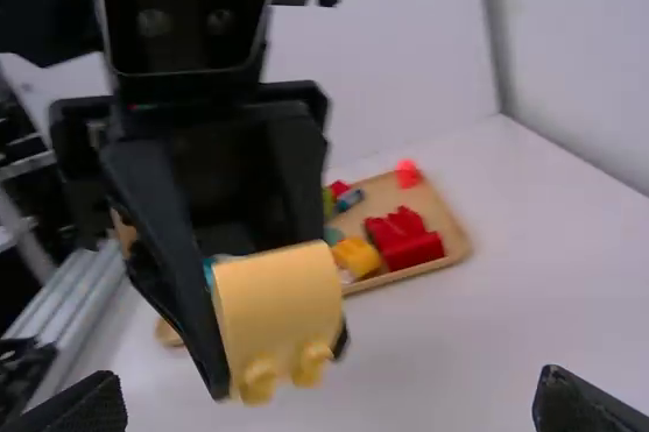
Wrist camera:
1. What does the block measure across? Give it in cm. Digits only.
3.3
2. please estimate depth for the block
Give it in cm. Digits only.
12.0
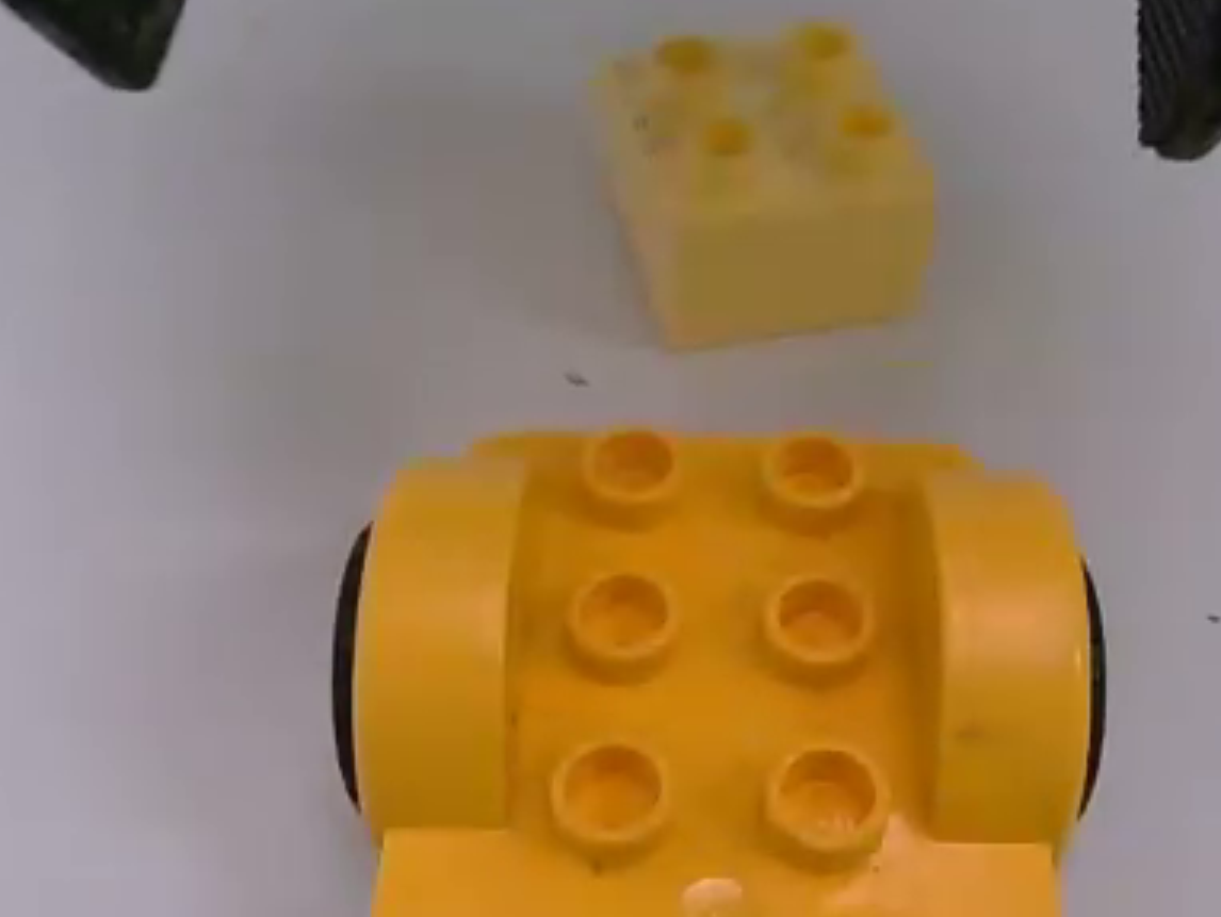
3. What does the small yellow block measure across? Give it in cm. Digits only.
3.6
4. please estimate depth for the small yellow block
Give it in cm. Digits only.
13.7
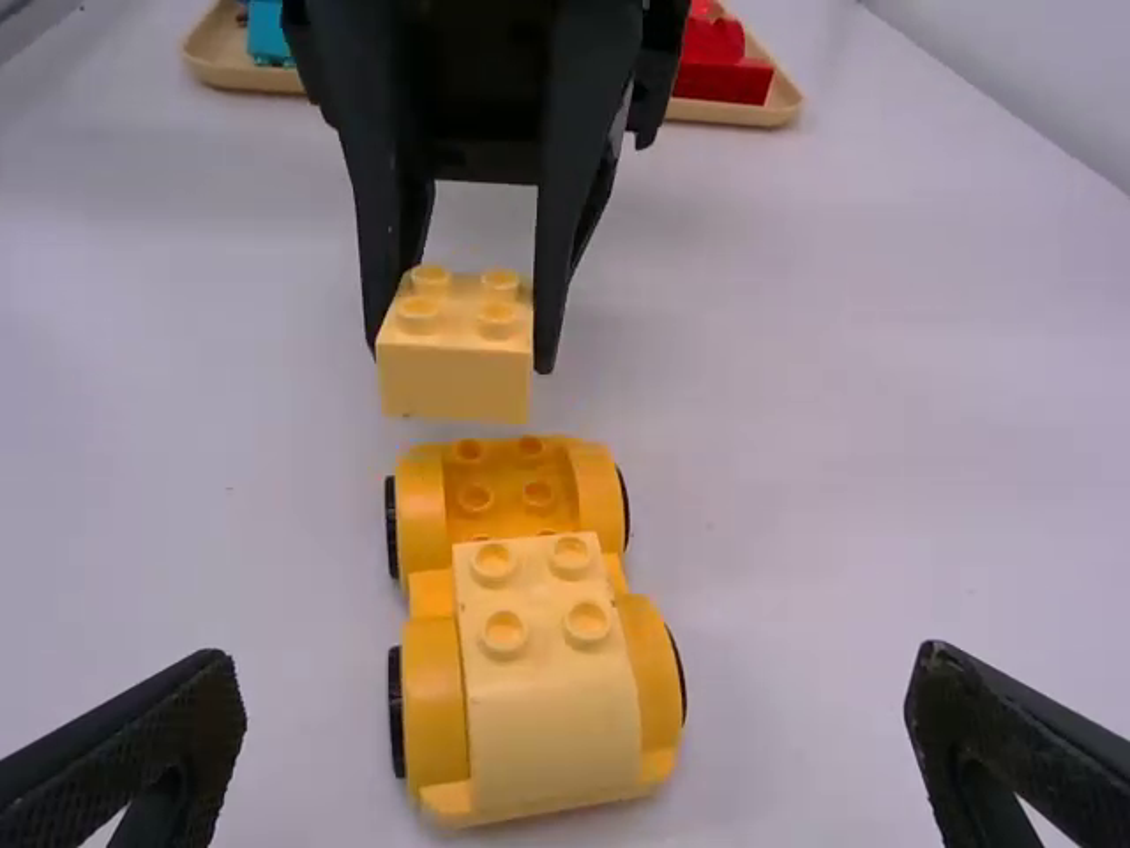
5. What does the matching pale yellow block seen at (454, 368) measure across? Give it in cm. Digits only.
3.1
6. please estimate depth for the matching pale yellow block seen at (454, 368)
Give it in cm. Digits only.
14.3
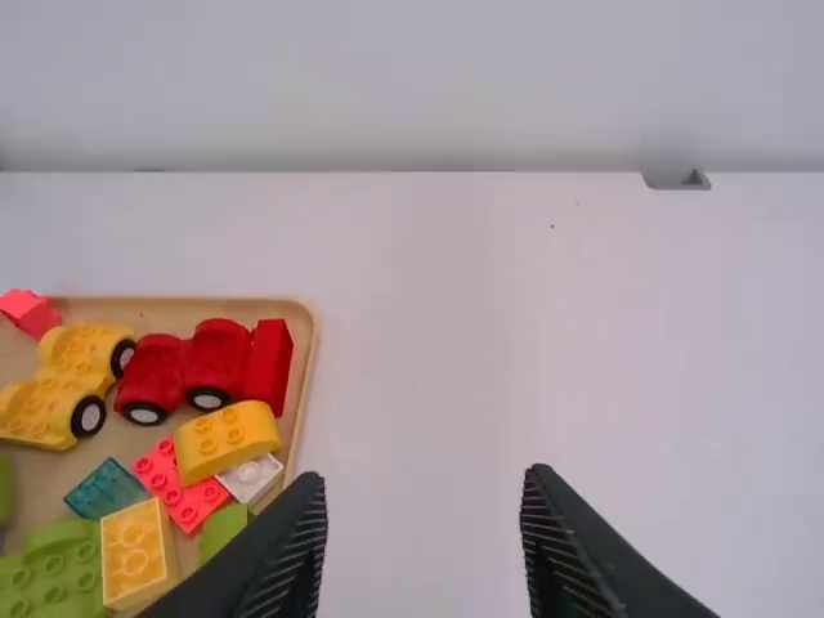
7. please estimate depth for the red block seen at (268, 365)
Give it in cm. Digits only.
34.3
